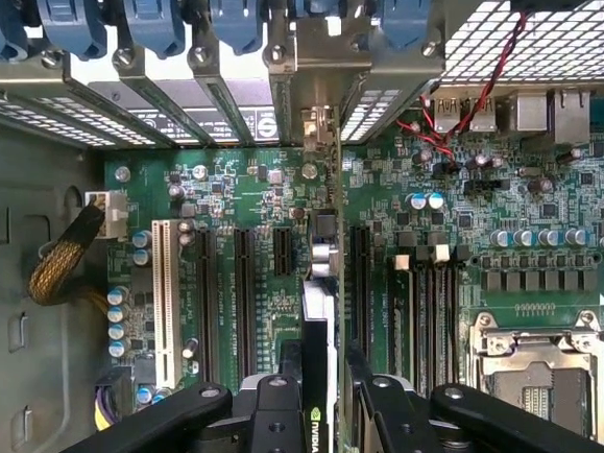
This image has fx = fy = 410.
| the green motherboard at [238, 195] distance from lens | 0.22 m |
| depth diff the spot at pixel [269, 253] - the spot at pixel [281, 0] | 0.12 m |
| the spot at pixel [52, 163] distance from viewpoint | 0.18 m |
| the spot at pixel [325, 320] depth estimate | 0.15 m |
| straight-line distance the spot at pixel [52, 163] to the green motherboard at [238, 195] | 0.09 m |
| the spot at pixel [428, 66]/the spot at pixel [113, 294] farther from lens | the spot at pixel [113, 294] |
